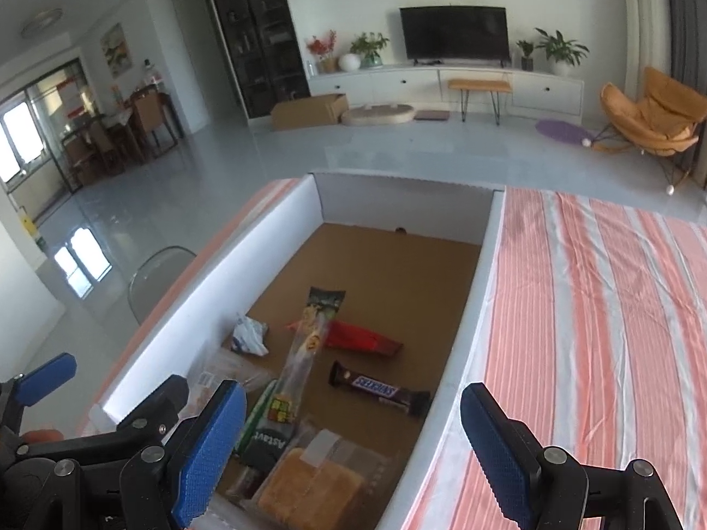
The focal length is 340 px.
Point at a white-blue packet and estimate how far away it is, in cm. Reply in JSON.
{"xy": [249, 337], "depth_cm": 38.6}
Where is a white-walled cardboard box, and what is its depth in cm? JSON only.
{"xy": [469, 328], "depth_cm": 26.7}
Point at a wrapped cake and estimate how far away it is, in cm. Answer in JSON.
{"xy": [312, 497], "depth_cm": 23.2}
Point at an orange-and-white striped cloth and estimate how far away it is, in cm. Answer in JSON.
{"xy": [627, 344], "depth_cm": 32.2}
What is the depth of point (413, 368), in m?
0.356
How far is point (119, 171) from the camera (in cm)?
336.9
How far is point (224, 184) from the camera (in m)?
2.267
